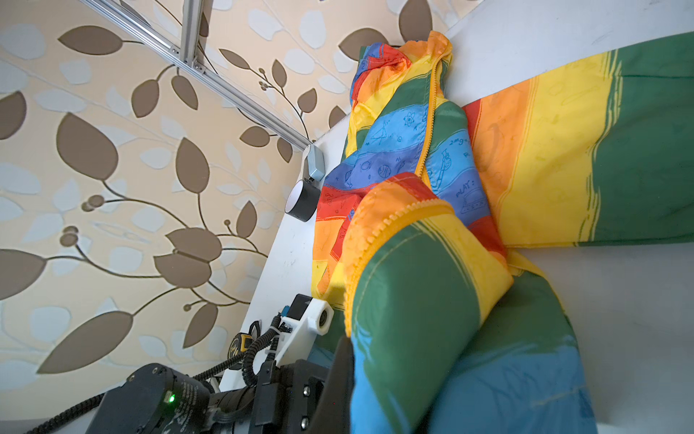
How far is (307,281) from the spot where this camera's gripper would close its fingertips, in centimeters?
38.5

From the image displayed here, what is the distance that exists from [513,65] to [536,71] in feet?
0.122

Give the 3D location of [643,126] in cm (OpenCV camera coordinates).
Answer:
(19.2, -5.3, 16.1)

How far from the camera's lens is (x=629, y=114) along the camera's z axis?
173mm

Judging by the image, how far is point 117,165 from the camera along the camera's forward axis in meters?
0.599

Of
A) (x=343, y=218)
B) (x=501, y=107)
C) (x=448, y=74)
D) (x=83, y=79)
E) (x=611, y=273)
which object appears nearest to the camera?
(x=611, y=273)

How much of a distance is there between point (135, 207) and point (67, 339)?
28.2 centimetres

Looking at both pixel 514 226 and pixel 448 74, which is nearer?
pixel 514 226

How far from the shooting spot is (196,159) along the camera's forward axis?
0.707 meters

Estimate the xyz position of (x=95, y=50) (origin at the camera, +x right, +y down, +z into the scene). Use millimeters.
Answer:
(-651, -376, 608)

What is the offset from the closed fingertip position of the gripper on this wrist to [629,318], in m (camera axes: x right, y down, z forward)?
(0.161, 0.009, 0.048)

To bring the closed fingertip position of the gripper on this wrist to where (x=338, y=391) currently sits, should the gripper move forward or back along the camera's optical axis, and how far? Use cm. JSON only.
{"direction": "back", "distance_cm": 2.9}

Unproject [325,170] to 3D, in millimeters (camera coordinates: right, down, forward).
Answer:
(-79, -100, 642)

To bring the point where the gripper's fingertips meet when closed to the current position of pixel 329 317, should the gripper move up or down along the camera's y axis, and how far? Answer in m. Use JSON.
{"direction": "down", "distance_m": 0.068}

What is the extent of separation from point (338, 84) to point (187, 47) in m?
0.418

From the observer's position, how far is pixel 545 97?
9.12 inches

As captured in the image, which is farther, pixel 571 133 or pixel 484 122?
pixel 484 122

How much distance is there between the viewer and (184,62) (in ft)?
2.310

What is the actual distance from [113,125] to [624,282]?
0.926 m

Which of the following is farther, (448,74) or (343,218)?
(448,74)

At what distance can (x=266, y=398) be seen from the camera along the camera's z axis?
0.212 m

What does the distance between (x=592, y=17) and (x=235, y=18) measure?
2.163 ft

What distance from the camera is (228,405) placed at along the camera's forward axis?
22.3 centimetres

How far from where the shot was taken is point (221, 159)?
748mm

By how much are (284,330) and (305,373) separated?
63 millimetres

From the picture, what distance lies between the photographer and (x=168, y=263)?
63.1cm

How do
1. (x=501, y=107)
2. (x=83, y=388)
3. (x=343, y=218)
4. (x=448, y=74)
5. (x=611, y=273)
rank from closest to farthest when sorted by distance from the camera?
1. (x=611, y=273)
2. (x=501, y=107)
3. (x=343, y=218)
4. (x=448, y=74)
5. (x=83, y=388)
